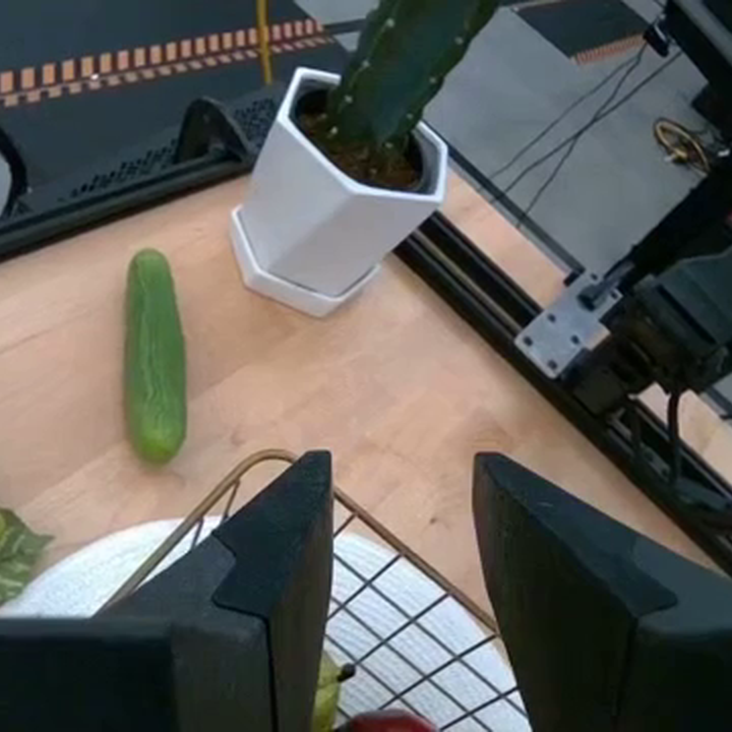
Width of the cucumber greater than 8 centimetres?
No
